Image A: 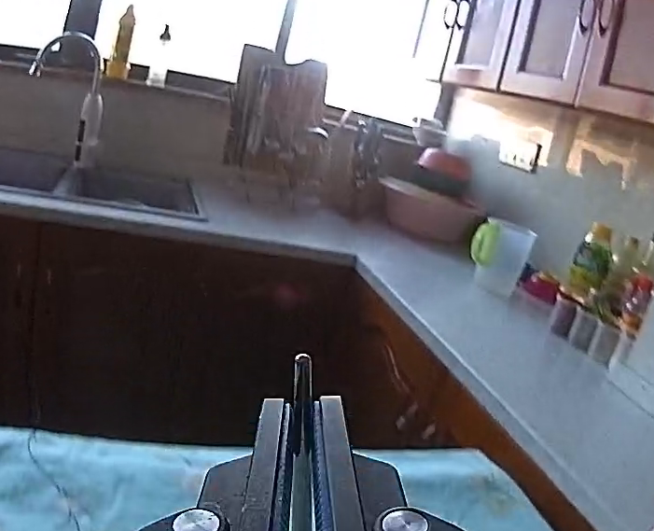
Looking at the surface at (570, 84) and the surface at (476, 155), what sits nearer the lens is the surface at (570, 84).
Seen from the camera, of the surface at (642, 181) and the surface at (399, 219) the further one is the surface at (399, 219).
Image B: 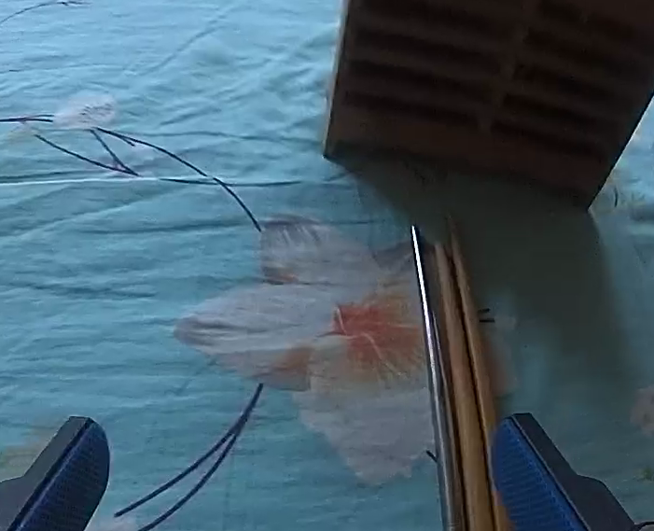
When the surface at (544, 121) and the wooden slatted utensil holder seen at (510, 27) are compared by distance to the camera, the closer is the wooden slatted utensil holder seen at (510, 27).
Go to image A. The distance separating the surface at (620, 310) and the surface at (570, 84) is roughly 48.6 centimetres.
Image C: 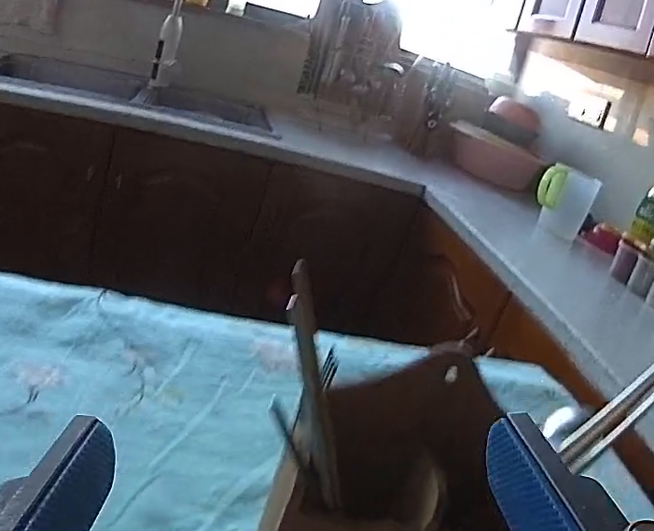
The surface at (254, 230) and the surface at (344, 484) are 106.4 centimetres apart.
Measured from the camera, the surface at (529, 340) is 85.6 centimetres away.
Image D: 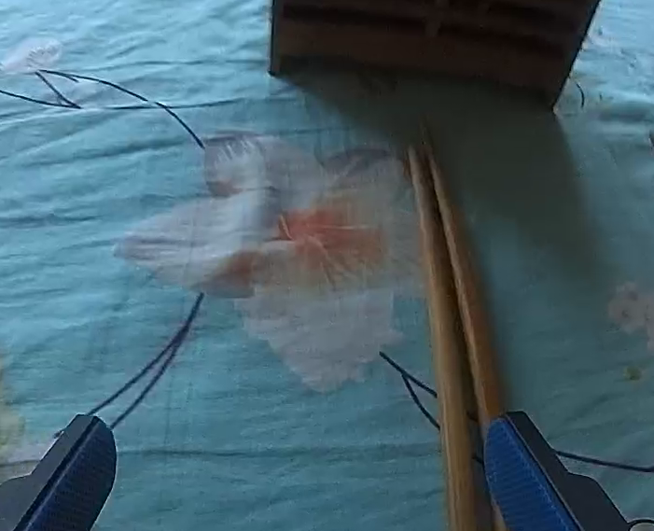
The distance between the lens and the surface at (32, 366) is 14.5 centimetres.
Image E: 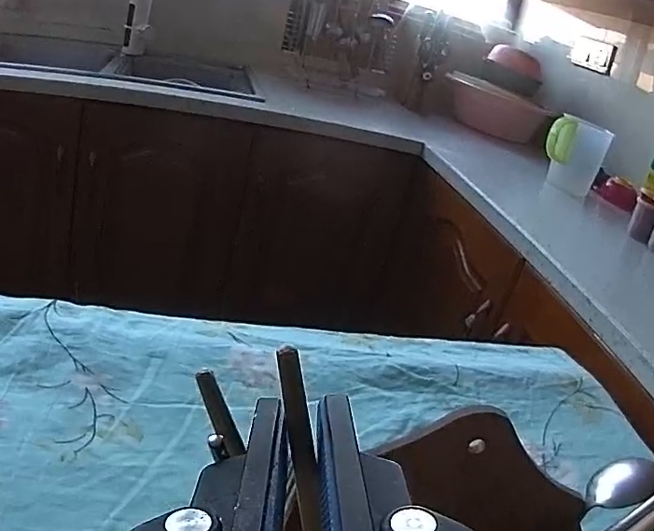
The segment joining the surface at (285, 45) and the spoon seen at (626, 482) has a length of 139.5 centimetres.
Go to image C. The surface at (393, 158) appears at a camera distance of 150.9 centimetres.
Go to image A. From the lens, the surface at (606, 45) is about 98.7 centimetres away.
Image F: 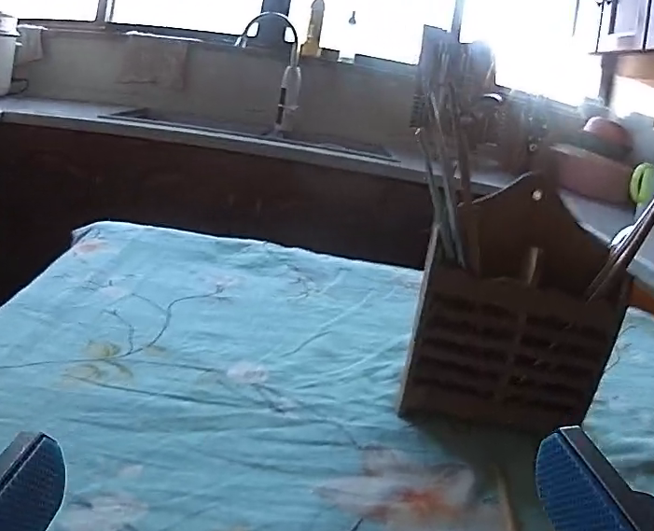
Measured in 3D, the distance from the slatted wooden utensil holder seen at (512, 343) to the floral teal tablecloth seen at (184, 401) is 22.6 centimetres.
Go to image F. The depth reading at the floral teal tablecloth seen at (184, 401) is 36.7 centimetres.
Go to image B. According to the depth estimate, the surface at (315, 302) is 20.1 centimetres from the camera.
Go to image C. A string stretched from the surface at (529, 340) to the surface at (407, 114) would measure 98.6 centimetres.
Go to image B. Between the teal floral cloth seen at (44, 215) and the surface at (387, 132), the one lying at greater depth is the surface at (387, 132).
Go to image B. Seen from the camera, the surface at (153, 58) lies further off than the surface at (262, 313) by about 9.9 centimetres.
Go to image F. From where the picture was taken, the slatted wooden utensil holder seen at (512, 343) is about 38.1 centimetres away.
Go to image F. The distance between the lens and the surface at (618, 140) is 171.4 centimetres.
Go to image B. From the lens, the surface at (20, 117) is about 24.0 centimetres away.
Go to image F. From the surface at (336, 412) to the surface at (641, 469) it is 24.0 centimetres.
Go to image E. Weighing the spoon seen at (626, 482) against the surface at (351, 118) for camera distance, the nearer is the spoon seen at (626, 482).
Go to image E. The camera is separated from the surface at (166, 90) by 107.6 centimetres.
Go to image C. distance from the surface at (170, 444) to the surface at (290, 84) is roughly 142.6 centimetres
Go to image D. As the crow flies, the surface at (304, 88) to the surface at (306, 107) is 1.5 centimetres.
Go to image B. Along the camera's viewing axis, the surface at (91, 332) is 17.5 centimetres out.
